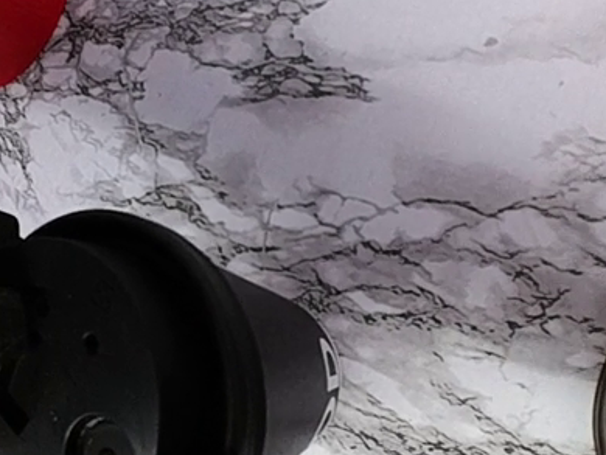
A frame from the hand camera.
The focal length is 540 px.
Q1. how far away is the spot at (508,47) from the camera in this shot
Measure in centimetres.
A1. 20.2

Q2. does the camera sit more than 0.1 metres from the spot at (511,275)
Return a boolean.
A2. true

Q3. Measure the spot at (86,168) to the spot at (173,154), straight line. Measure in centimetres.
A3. 5.7

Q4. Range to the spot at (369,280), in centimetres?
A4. 20.5

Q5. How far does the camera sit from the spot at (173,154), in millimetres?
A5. 251

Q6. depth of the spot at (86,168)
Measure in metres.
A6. 0.270

